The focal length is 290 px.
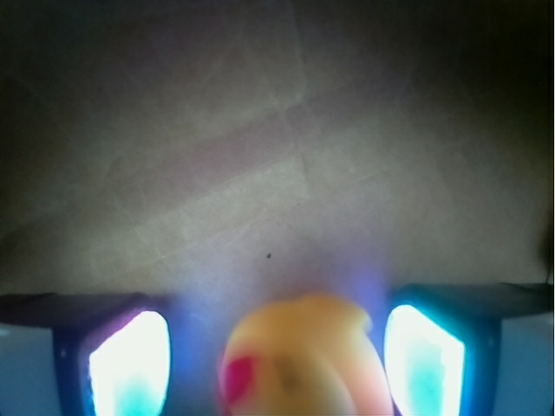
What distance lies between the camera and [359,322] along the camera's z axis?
0.07m

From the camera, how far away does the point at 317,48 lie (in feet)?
0.20

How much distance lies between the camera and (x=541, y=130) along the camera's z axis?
63 mm

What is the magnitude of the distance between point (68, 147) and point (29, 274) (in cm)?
3.5

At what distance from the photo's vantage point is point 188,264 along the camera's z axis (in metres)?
0.07

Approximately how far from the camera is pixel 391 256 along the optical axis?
64 millimetres

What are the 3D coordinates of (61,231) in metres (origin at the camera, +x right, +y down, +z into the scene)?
(-0.050, 0.005, 0.068)

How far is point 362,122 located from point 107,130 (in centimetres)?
5.8

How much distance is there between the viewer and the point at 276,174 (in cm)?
6.8

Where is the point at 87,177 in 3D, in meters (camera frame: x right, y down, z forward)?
(-0.042, -0.008, 0.065)

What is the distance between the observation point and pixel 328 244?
66 millimetres

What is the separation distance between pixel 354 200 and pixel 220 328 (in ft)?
0.14

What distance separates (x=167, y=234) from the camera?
0.225 ft

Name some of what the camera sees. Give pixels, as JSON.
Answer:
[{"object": "yellow duck", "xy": [303, 360]}]

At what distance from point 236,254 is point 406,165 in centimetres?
4.5
